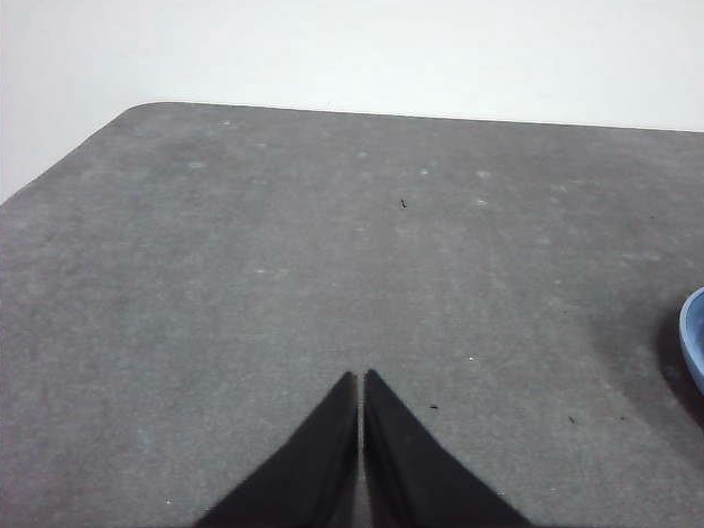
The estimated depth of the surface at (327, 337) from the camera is 0.312 m.
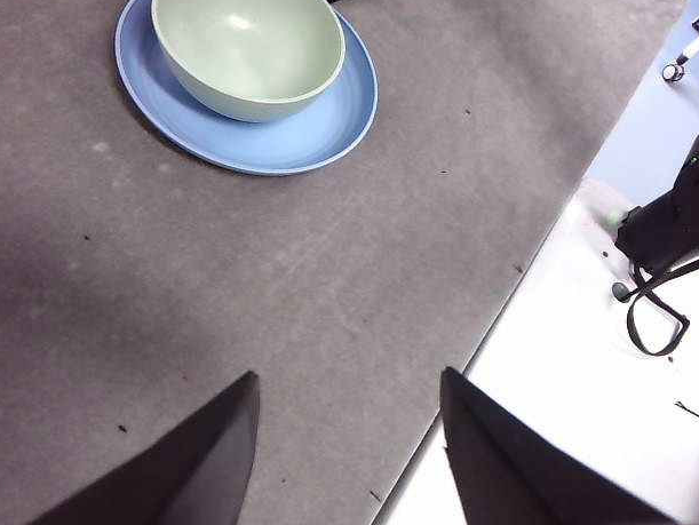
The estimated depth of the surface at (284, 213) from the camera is 0.392 m.
